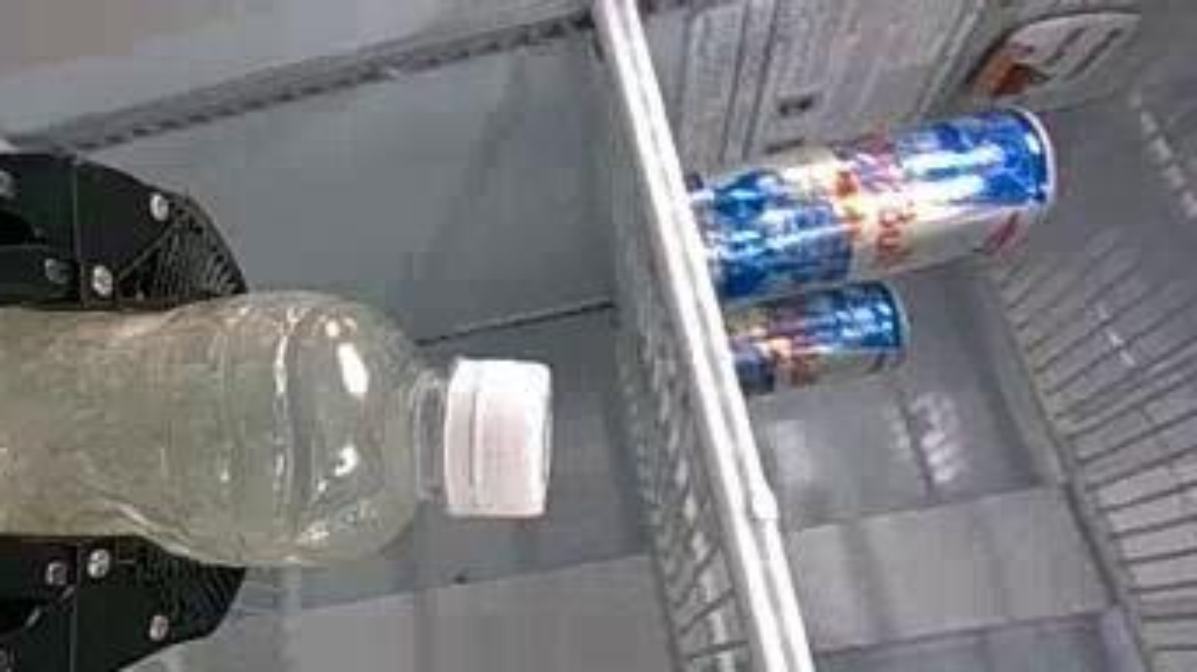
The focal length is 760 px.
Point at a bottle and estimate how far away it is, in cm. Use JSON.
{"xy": [267, 428], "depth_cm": 13.0}
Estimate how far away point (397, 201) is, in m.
0.438
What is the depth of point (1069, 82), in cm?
40.4
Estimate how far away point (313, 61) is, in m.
0.335
